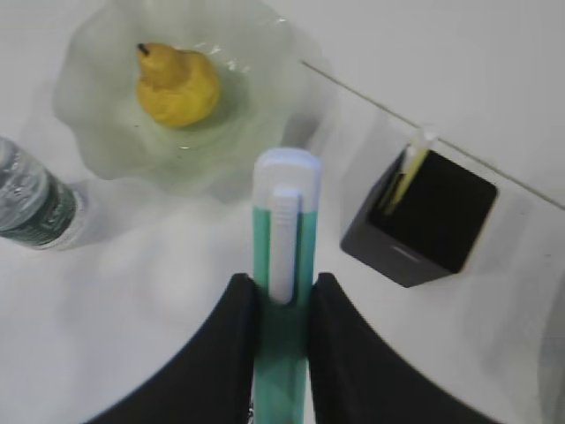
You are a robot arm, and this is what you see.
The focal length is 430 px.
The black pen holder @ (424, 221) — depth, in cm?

approx. 32.3 centimeters

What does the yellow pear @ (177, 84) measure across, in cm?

approx. 7.1 centimeters

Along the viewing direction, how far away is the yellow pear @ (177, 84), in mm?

approx. 371 millimeters

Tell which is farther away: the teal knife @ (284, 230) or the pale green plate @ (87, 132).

the pale green plate

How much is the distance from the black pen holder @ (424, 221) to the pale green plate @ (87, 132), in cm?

approx. 29.1 centimeters

